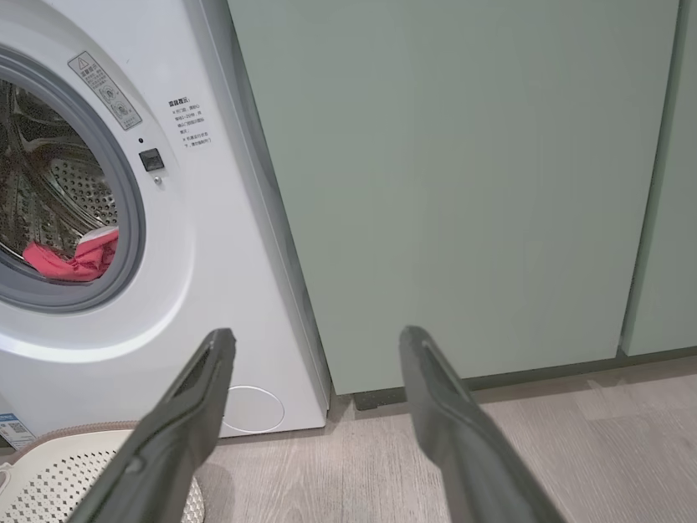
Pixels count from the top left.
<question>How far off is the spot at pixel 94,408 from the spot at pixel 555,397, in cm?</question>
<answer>The distance is about 78.8 cm.</answer>
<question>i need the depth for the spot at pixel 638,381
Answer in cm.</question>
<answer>68.9 cm or so.</answer>
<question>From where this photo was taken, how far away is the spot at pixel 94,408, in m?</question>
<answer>Roughly 0.648 m.</answer>
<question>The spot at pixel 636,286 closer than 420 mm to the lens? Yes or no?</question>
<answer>No</answer>
